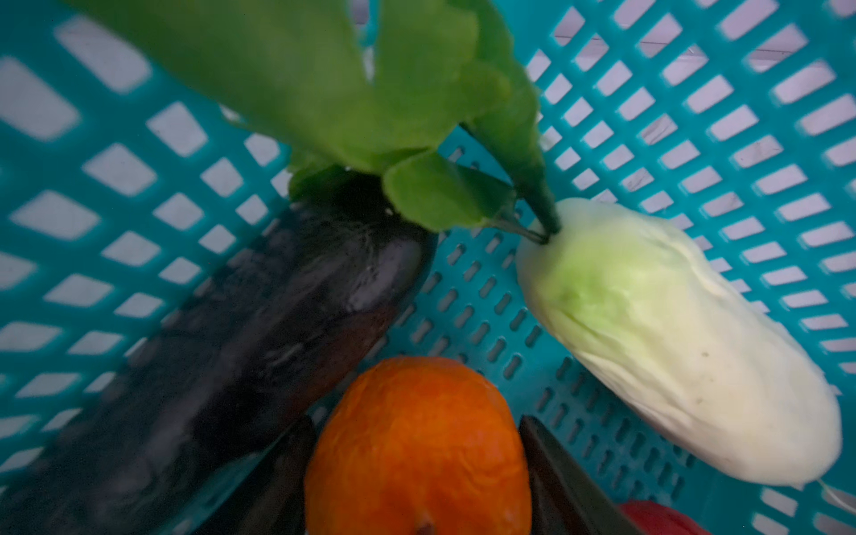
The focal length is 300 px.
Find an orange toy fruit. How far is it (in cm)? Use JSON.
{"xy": [417, 465], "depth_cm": 6.8}
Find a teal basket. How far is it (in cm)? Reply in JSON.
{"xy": [697, 123], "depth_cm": 9.0}
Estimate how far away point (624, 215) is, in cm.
8.3
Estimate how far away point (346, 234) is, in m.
0.07
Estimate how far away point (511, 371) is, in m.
0.12
